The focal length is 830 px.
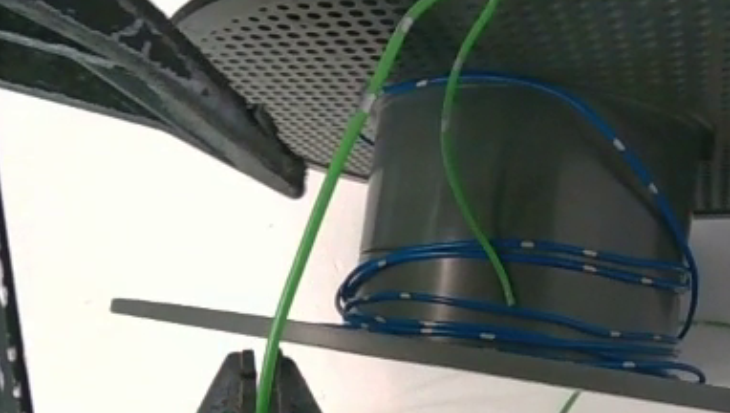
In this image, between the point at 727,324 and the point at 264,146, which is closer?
the point at 264,146

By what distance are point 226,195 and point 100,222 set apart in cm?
6.5

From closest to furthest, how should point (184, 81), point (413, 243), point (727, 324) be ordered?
point (184, 81) < point (413, 243) < point (727, 324)

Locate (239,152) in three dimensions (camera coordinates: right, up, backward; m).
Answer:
(-0.024, 0.010, -0.158)

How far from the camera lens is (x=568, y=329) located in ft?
0.576

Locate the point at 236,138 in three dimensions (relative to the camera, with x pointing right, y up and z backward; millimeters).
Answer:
(-24, 12, -153)

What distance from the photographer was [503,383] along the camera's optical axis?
0.308 m

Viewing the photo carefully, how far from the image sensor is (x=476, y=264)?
0.583 ft

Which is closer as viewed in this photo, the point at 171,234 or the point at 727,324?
the point at 727,324

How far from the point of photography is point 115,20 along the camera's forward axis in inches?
5.01

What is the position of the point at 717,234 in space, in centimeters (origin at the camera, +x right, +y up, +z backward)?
(12.1, -1.0, -30.1)

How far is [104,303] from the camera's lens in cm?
36.2

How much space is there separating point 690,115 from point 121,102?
0.393ft

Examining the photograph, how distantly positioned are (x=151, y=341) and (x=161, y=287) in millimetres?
24

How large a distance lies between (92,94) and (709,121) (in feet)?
0.427

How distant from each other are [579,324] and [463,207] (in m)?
0.034

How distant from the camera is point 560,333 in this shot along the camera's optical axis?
0.574ft

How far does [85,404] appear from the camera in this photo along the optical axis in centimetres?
35.4

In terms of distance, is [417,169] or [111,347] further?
[111,347]

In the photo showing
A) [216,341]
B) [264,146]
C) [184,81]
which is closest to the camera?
[184,81]

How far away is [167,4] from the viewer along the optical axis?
15.25 inches

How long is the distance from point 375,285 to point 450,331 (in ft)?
0.070

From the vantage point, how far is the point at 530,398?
30.5 cm
